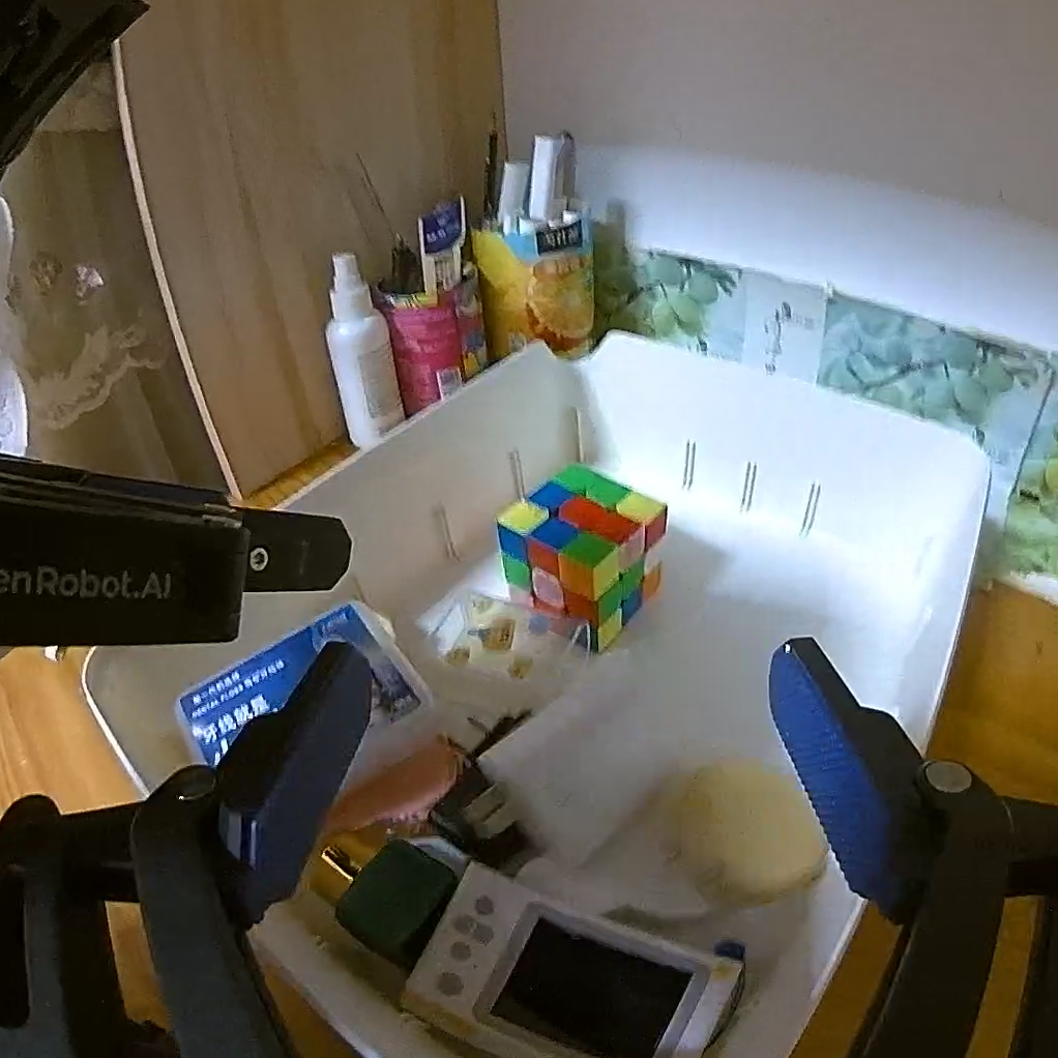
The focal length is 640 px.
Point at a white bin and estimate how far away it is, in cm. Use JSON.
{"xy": [824, 516], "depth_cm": 32.3}
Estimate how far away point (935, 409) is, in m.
0.370
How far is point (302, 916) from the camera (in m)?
0.162
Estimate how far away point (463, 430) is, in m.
0.314
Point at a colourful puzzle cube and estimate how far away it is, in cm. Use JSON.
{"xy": [583, 549], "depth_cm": 26.0}
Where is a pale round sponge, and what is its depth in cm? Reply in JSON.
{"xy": [750, 843], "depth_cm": 18.3}
